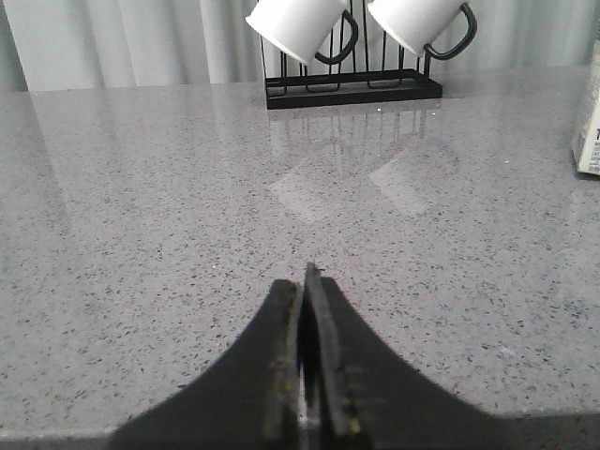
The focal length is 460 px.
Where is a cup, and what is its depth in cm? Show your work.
Pixel: (415, 22)
Endpoints: (384, 30), (476, 30)
Apparent size = 476 − 384 = 92 px
Actual size ≈ 10.3 cm
Depth = focal length × actual size / apparent size = 460 × 10.3 / 92 = 51.5 cm
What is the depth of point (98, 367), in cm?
20.3
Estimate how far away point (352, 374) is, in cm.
7.2
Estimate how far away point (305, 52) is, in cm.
53.1
